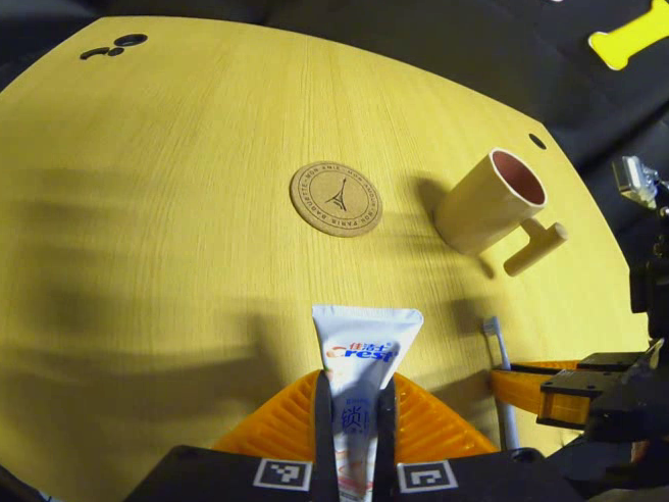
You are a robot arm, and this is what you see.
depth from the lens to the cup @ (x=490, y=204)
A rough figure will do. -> Close to 28 cm.
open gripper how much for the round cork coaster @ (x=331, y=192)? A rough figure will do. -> 10 cm or so.
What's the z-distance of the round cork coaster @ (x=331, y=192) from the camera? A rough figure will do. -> The depth is 32 cm.
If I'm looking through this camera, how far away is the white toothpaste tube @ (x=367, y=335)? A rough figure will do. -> The white toothpaste tube @ (x=367, y=335) sits about 12 cm away.
